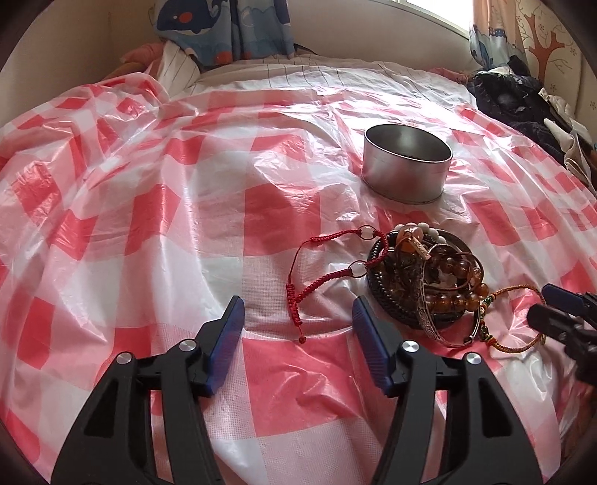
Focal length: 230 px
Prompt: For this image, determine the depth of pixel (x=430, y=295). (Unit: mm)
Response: 120 mm.

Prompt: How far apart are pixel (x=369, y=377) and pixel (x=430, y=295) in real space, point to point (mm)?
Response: Around 63 mm, point to point.

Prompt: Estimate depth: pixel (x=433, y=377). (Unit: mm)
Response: Somewhere near 55 mm.

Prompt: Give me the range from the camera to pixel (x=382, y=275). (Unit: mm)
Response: It's roughly 130 mm from the lens.

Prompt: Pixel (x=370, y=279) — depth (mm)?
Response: I'd say 133 mm.

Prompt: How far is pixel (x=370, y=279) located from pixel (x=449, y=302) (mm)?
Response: 54 mm or so.

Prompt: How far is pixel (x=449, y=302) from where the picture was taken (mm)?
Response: About 114 mm.

